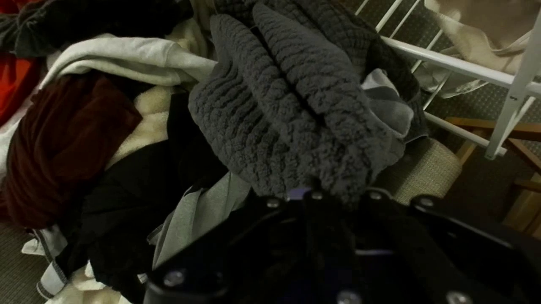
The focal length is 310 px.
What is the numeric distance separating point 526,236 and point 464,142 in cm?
127.5

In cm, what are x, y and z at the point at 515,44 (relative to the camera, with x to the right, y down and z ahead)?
(51.4, -22.9, 65.8)

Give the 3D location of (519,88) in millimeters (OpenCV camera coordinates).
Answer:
(314, -81, 395)

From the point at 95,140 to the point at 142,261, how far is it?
0.565 feet

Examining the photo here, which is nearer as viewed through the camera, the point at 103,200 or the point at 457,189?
the point at 103,200

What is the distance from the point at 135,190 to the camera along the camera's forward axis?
1.337 feet

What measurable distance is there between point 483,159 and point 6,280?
1.541 meters

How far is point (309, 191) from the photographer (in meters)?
0.132

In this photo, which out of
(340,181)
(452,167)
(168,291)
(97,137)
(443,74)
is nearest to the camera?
(168,291)

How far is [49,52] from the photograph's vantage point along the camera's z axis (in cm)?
44.6

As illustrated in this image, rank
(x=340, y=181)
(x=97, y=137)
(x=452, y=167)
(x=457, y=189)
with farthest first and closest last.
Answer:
(x=457, y=189) > (x=452, y=167) > (x=97, y=137) > (x=340, y=181)

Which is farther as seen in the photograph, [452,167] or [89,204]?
[452,167]

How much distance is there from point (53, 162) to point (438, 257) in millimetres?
451

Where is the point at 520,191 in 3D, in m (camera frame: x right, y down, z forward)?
(1.118, 0.177, 1.404)

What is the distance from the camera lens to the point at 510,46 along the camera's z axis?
2.186 ft

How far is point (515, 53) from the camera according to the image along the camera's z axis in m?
0.667

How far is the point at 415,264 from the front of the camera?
83 mm

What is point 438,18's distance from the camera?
738 mm

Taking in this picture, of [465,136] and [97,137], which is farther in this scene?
[465,136]

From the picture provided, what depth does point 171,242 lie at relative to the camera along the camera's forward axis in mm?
406

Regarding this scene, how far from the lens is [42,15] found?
0.426 m

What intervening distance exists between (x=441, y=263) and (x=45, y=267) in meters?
0.571

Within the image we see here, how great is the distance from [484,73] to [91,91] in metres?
0.530
